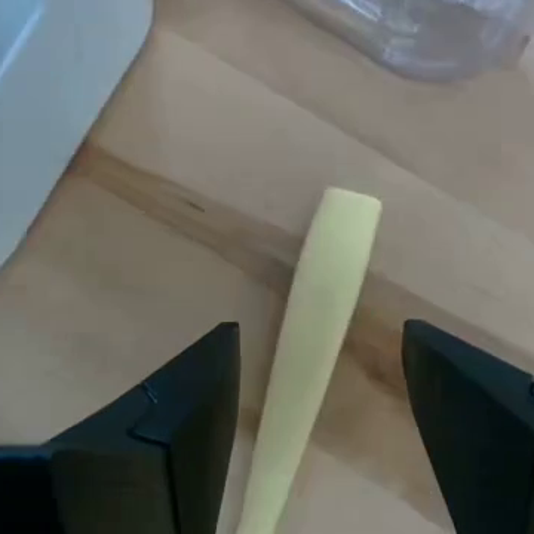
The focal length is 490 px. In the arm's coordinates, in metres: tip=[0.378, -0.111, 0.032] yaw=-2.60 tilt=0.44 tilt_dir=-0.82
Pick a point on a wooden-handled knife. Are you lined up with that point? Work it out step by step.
Wooden-handled knife: at (310, 341)
Going straight down, the gripper lands at: (333, 335)
Gap right in the picture ≈ -0.007 m
Gap up in the picture ≈ -0.002 m
Picture right, in the arm's axes = (cos(yaw), sin(yaw)) = (cos(-2.60), sin(-2.60)) = (-0.857, -0.516)
Picture up, in the arm's axes = (-sin(yaw), cos(yaw)) = (0.516, -0.857)
Move = gap right × picture right + gap up × picture up = -0.007 × (-0.857, -0.516) + (-0.002) × (0.516, -0.857) = (0.005, 0.005) m
New position = tip + move = (0.378, -0.111) + (0.005, 0.005) = (0.383, -0.106) m
Length of the move = √(0.005² + 0.005²) = 0.007 m
Lined up (within 0.02 m)? 0.007 < 0.02, so yes
